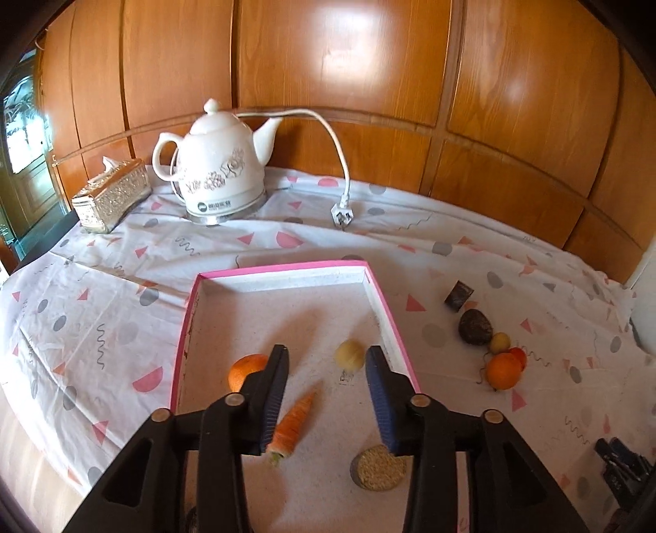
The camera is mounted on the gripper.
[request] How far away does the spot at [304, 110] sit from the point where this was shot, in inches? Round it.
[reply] 14 inches
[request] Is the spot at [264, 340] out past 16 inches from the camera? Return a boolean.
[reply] False
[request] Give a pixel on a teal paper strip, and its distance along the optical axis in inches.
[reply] Not in this picture
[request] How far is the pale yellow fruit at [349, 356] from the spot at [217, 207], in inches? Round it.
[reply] 12 inches
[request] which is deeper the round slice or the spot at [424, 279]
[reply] The spot at [424, 279]
